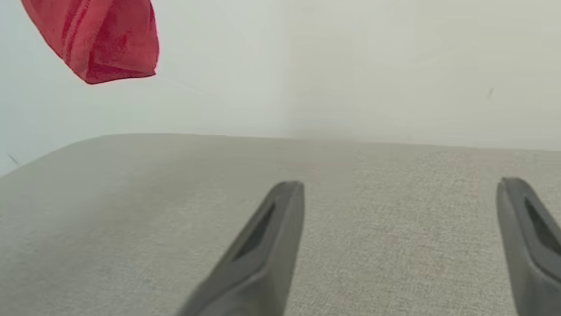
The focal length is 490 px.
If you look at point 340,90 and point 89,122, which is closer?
point 340,90

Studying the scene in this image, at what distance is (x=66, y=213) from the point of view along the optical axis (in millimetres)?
502

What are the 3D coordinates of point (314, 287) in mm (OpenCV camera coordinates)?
(21, 84, 313)

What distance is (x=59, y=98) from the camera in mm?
1025

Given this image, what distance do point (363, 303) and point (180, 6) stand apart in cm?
62.0

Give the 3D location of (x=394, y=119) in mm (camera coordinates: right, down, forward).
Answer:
(161, -56, 677)

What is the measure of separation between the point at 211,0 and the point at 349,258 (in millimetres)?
538

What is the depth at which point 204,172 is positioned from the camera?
0.51 meters

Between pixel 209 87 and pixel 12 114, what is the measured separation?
19.82 inches

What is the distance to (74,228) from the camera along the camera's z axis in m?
0.47

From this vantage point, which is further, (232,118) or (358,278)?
(232,118)

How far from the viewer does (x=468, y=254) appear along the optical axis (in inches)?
11.80

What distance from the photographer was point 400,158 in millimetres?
454

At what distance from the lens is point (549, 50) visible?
526 millimetres

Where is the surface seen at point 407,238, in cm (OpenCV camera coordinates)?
(8.9, 5.7, 33.2)

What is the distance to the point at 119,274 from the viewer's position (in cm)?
38.5

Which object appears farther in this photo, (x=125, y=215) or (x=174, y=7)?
(x=174, y=7)

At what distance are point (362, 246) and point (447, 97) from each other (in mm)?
360

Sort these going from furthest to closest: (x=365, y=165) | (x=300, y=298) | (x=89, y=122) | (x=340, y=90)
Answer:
(x=89, y=122), (x=340, y=90), (x=365, y=165), (x=300, y=298)

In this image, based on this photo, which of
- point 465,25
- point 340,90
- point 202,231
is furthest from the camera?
point 340,90

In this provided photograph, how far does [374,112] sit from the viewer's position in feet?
2.26

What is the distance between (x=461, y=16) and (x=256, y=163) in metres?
0.31

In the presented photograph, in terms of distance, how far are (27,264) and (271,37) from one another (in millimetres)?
432
